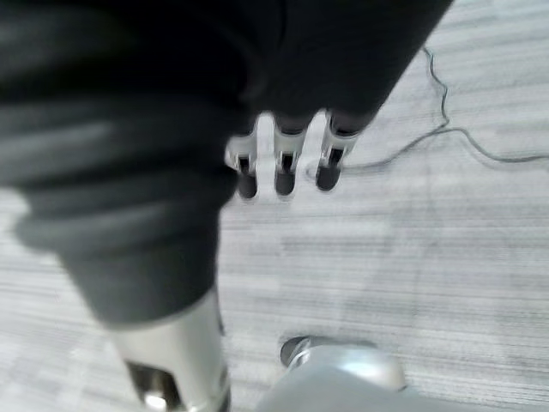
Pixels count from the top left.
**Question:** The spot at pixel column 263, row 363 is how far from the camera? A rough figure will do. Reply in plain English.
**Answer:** 53 cm, roughly.

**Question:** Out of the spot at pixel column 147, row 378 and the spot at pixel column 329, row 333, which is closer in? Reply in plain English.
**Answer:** Should be the spot at pixel column 147, row 378.

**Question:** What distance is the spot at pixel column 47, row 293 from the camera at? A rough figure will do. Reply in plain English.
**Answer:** Looks like 77 cm.

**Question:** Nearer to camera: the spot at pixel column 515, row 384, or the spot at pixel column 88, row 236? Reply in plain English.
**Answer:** The spot at pixel column 88, row 236 is nearer the lens.

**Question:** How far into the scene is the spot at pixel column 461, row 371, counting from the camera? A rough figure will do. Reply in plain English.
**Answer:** It's 43 cm away.

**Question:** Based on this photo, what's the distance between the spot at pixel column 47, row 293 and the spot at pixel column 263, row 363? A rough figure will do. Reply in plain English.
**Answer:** Estimated: 70 cm.

